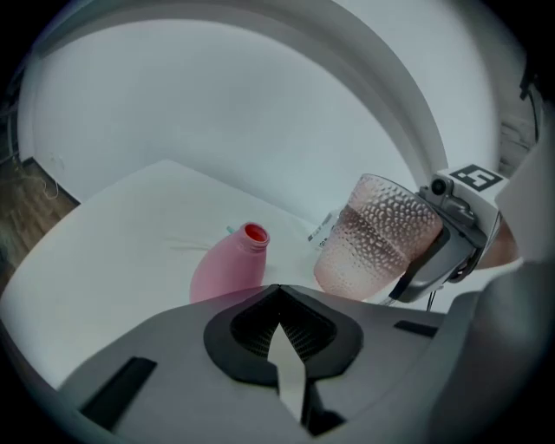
Is pixel (331, 132) nearer the camera than pixel (272, 282), or is it the reverse? Pixel (272, 282).
Pixel (232, 106): less than 70 centimeters from camera? Yep.
Pixel (325, 107) — depth? 37.3 centimeters.
Kindly provide the distance between pixel (240, 186) and pixel (325, 107). 44.9 centimeters.
I want to know how far pixel (240, 186) is from the camera. 51.4 centimeters.
Say how far pixel (232, 106) is from pixel (272, 282). 55.1 centimeters.
